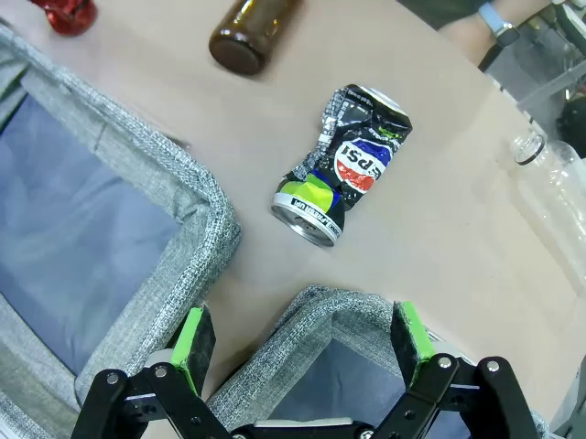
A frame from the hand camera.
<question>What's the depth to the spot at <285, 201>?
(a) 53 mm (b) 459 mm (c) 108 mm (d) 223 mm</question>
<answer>d</answer>
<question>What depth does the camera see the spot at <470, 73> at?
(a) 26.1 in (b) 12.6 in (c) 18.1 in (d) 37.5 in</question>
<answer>b</answer>
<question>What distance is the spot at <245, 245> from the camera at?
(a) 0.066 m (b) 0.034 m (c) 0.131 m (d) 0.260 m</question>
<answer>d</answer>
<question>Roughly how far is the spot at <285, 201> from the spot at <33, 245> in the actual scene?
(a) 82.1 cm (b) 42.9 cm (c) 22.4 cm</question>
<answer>c</answer>
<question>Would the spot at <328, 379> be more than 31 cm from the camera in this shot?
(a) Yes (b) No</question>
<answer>b</answer>
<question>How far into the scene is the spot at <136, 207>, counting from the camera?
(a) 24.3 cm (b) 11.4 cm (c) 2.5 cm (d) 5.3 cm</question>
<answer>a</answer>
